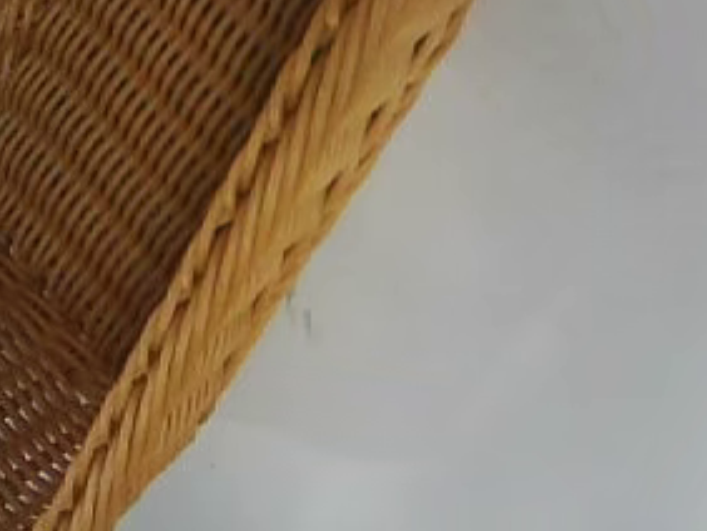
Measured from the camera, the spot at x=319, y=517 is fifteen inches away.
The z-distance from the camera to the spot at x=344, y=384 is fourteen inches.
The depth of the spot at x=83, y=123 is sixteen inches.
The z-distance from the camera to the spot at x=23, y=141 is sixteen inches.
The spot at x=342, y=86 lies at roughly ten inches from the camera.
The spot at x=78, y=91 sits sixteen inches from the camera.
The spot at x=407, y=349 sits fourteen inches from the camera.
